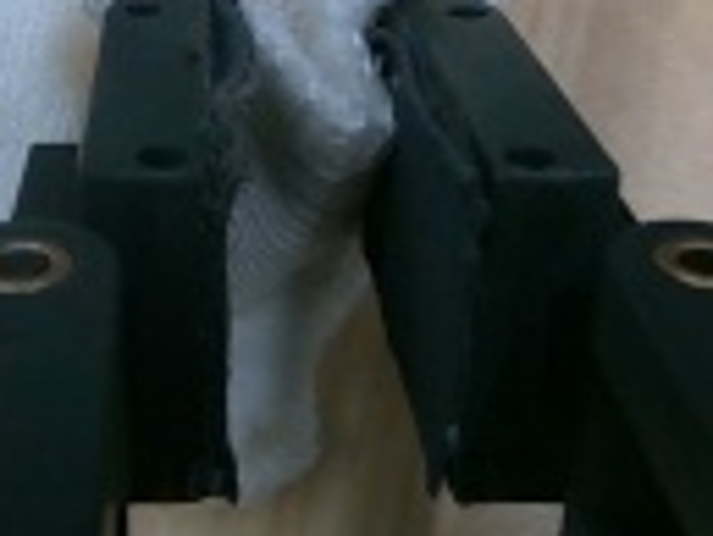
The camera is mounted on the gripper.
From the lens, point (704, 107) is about 121 mm away.
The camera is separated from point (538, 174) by 74 mm.
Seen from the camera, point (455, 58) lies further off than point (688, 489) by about 22 mm.
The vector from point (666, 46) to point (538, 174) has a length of 55 mm.
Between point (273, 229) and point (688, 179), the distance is 45 mm.
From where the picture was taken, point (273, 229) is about 94 mm away.
